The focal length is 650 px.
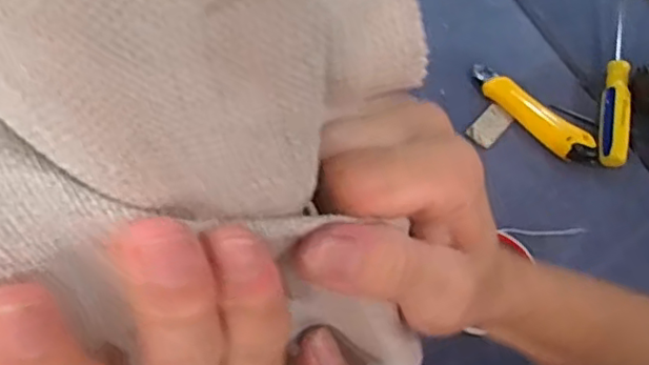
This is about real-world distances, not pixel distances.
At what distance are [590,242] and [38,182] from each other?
53.2 cm

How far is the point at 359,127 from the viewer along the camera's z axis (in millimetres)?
226

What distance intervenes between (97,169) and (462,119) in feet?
1.819

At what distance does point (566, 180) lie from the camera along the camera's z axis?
2.009ft

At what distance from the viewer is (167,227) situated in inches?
6.11

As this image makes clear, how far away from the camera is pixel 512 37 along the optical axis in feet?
2.357

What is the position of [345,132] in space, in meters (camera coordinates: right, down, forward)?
(0.008, -0.017, 0.222)

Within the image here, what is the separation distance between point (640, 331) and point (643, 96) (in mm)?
330

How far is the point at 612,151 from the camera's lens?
0.602m

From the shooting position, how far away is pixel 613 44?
0.662 meters

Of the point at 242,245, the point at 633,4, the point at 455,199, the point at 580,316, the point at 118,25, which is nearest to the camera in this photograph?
the point at 118,25

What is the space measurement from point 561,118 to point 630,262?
168 millimetres

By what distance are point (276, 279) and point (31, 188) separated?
61 millimetres

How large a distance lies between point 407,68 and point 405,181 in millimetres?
40

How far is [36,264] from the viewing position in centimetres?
15.6

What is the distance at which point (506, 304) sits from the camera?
10.76 inches

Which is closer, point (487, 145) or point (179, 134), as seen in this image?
point (179, 134)

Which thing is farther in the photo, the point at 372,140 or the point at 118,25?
the point at 372,140

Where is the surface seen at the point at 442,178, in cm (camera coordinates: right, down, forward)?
(4.0, -0.1, 21.7)

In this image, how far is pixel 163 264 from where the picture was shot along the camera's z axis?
0.157m

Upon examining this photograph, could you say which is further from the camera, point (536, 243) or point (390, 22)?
point (536, 243)

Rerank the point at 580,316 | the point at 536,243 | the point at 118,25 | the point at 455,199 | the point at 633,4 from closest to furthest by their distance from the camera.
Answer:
the point at 118,25 < the point at 455,199 < the point at 580,316 < the point at 536,243 < the point at 633,4

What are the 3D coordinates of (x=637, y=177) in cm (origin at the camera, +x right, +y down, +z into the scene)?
(31.8, -0.7, 61.3)
